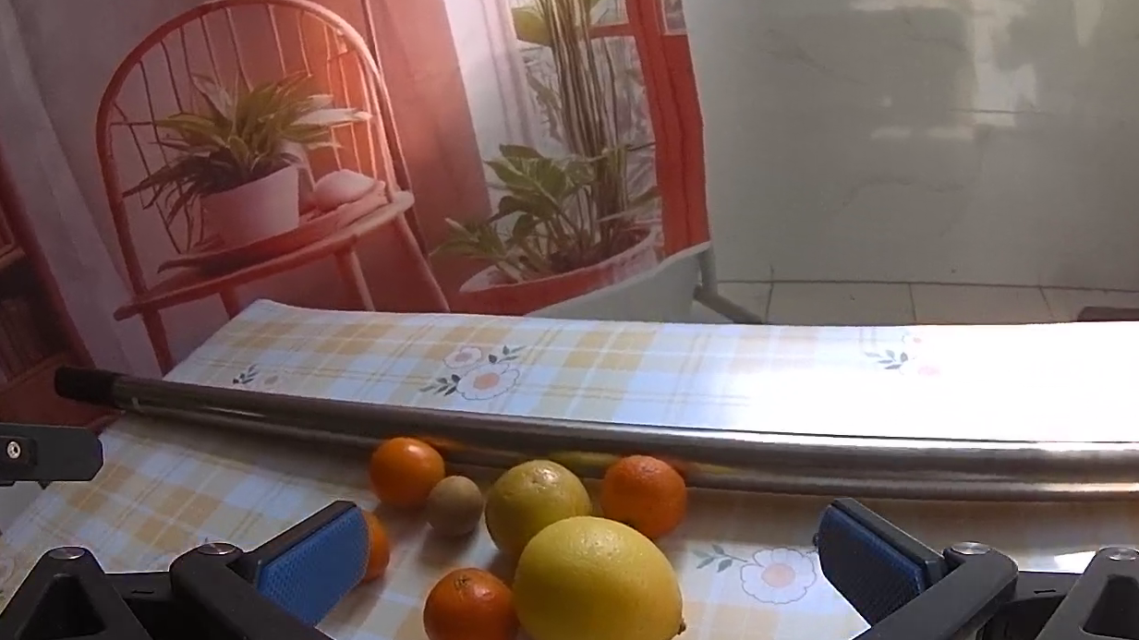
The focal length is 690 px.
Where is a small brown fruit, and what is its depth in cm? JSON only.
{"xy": [454, 504], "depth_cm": 31.1}
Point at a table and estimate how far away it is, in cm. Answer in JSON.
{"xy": [165, 501], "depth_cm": 37.0}
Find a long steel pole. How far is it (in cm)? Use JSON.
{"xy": [720, 437], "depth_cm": 30.4}
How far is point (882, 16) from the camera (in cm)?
107.7
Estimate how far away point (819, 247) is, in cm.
136.3
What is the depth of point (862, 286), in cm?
136.8
